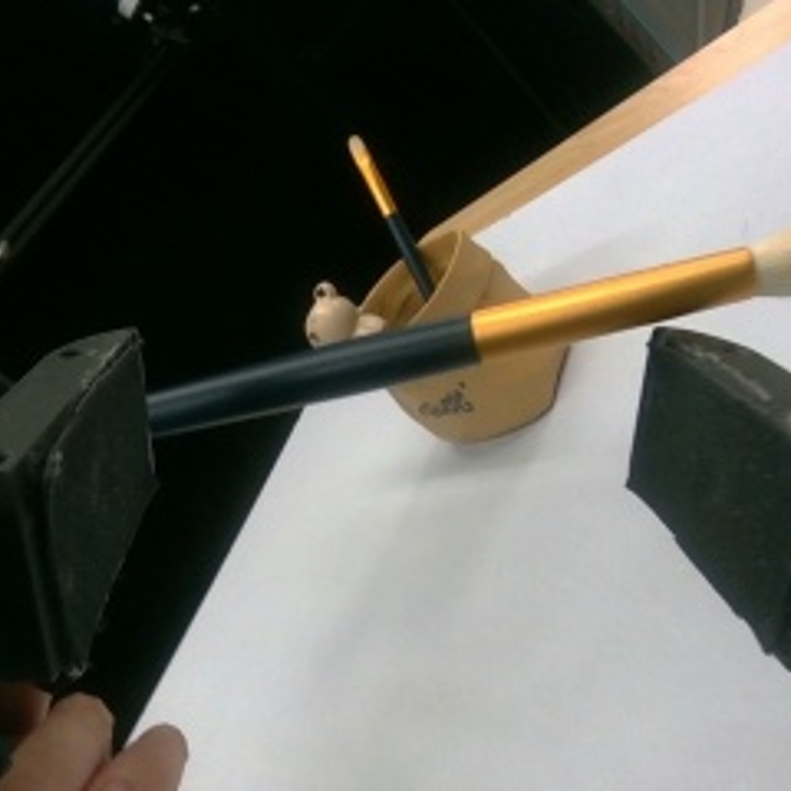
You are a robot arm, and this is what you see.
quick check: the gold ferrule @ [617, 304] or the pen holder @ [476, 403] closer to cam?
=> That's the gold ferrule.
